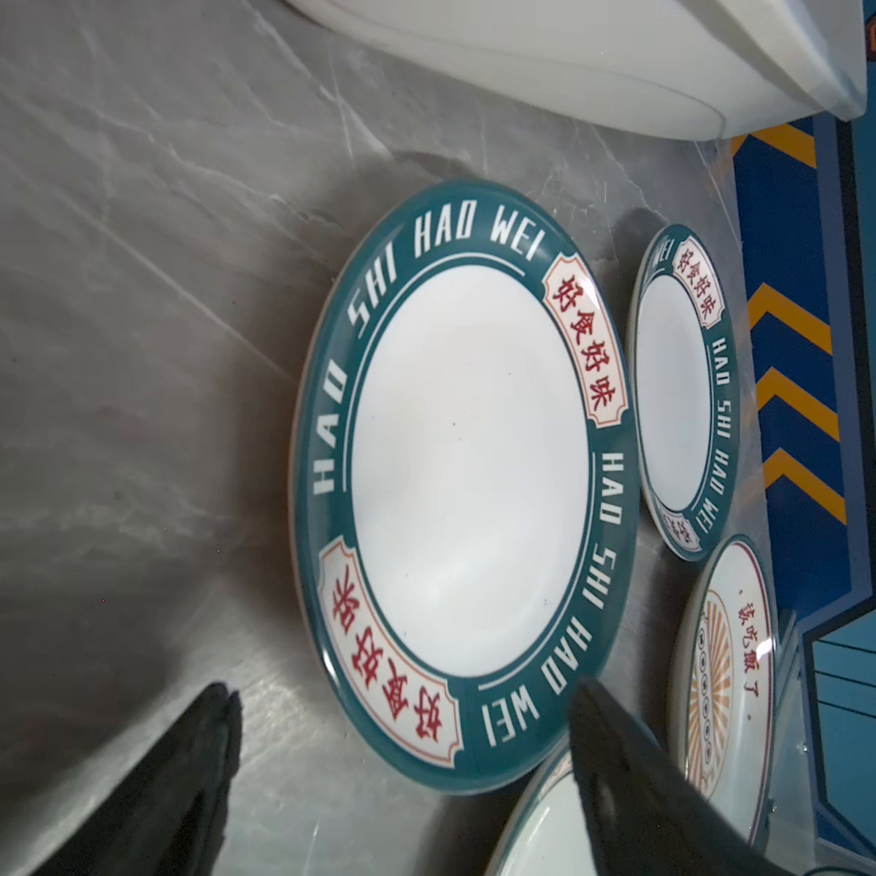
Looking at this frame, how far are the fingertips from the white plastic bin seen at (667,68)? -> Approximately 19.0 cm
What direction, left or right, puts the gripper in line with the small lettered plate seen at (721,673)? -> Right
What forward advance puts the fingertips level with the small lettered plate seen at (721,673)? -> Approximately 17.8 cm
